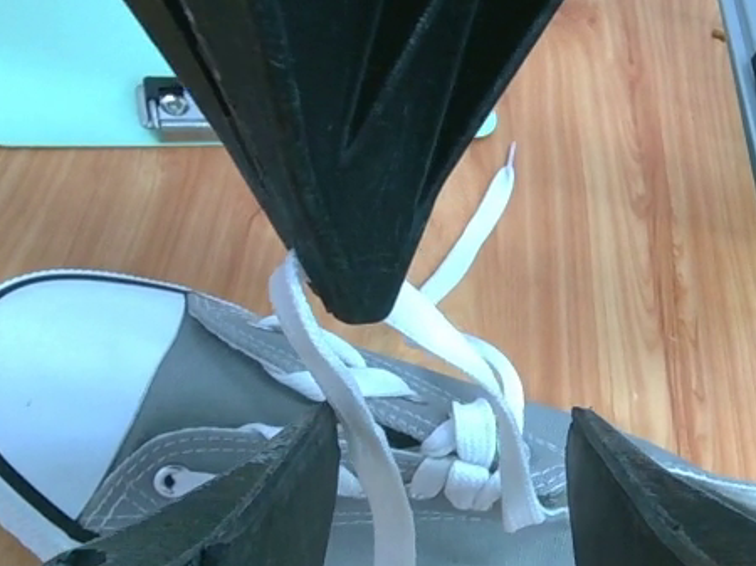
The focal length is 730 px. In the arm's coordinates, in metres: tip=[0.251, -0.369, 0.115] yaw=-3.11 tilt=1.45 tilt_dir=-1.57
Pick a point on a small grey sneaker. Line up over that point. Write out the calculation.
Small grey sneaker: at (118, 383)
Spot straight below the gripper: (388, 518)
Error right in the picture ≈ -0.076 m
Error up in the picture ≈ 0.026 m
Picture right, in the arm's axes = (cos(yaw), sin(yaw)) = (cos(-3.11), sin(-3.11)) = (-1.000, -0.032)
Picture up, in the arm's axes = (-sin(yaw), cos(yaw)) = (0.032, -1.000)
Move = error right × picture right + error up × picture up = -0.076 × (-1.000, -0.032) + 0.026 × (0.032, -1.000) = (0.077, -0.024) m
Goal = tip + move = (0.251, -0.369) + (0.077, -0.024) = (0.328, -0.393) m
Distance to move = √(0.077² + (-0.024)²) = 0.081 m
Lined up before moving (within 0.02 m)? 0.081 ≥ 0.02, so no
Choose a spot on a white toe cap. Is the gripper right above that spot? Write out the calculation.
White toe cap: at (68, 333)
Spot straight below the gripper: (388, 518)
Error right in the picture ≈ -0.093 m
Error up in the picture ≈ 0.039 m
Picture right, in the arm's axes = (cos(yaw), sin(yaw)) = (cos(-3.11), sin(-3.11)) = (-1.000, -0.032)
Picture up, in the arm's axes = (-sin(yaw), cos(yaw)) = (0.032, -1.000)
Move = error right × picture right + error up × picture up = -0.093 × (-1.000, -0.032) + 0.039 × (0.032, -1.000) = (0.094, -0.036) m
Goal = tip + move = (0.251, -0.369) + (0.094, -0.036) = (0.345, -0.405) m
Distance to move = √(0.094² + (-0.036)²) = 0.101 m
Lined up (within 0.02 m)? 0.101 ≥ 0.02, so no
